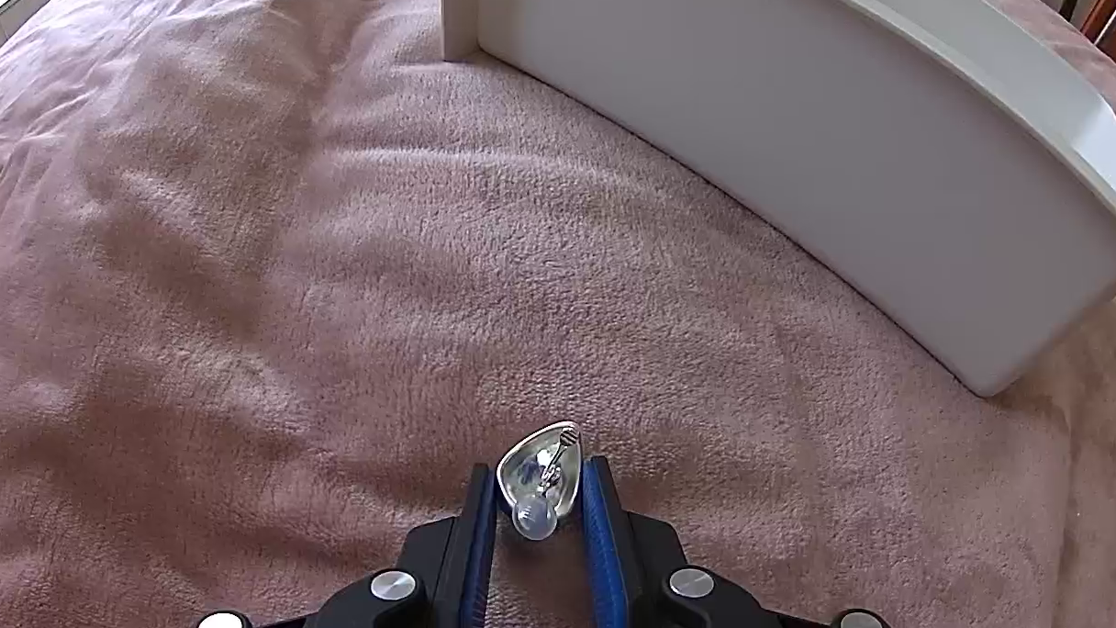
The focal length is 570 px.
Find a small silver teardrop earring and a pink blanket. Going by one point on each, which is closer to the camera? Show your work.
Small silver teardrop earring: at (539, 486), depth ~ 12.1 cm
Pink blanket: at (250, 302), depth ~ 16.9 cm
Comparison: 12.1 < 16.9
Closer to the camera: small silver teardrop earring
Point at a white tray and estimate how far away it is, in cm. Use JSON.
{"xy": [800, 109], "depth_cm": 15.7}
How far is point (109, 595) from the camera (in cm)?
10.6
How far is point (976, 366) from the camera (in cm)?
15.8
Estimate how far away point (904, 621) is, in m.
0.117
